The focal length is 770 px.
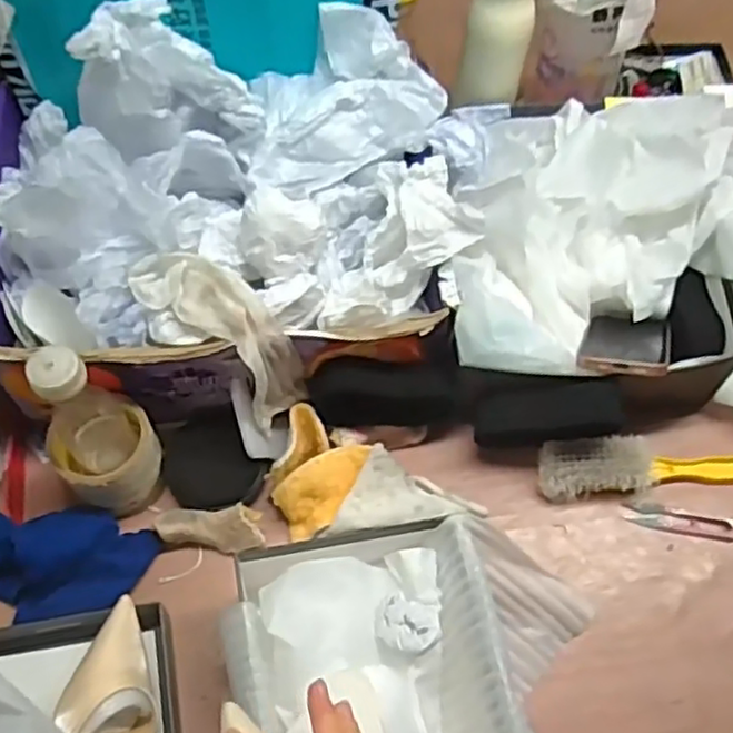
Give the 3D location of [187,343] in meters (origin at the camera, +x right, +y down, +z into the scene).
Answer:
(-0.146, -0.014, 0.633)

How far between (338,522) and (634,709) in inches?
11.52

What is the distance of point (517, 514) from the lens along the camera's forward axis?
0.704 meters

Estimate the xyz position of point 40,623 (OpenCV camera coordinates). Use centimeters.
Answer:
(-27.8, 22.0, 61.9)

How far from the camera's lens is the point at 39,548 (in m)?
0.634

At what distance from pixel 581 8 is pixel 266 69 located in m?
0.295

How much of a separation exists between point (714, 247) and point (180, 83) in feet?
1.635

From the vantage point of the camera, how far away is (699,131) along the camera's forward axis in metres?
0.719

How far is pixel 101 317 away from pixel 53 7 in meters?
0.266

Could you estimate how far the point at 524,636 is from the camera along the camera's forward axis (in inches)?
24.98

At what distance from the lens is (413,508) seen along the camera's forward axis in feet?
2.229

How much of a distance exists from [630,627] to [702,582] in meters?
0.080

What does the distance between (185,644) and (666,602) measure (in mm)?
424

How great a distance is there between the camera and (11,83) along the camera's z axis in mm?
770

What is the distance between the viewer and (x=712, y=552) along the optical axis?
68.7 centimetres

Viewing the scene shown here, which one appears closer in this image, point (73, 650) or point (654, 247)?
point (73, 650)

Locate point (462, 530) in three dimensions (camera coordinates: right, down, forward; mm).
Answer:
(74, 131, 594)

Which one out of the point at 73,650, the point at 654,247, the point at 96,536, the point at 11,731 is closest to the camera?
the point at 11,731

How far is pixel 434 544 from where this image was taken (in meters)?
0.609

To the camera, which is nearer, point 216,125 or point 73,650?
point 73,650

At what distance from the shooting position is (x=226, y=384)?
0.679 metres

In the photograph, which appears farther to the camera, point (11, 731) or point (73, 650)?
point (73, 650)

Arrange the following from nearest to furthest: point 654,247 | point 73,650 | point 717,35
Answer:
point 73,650 < point 654,247 < point 717,35
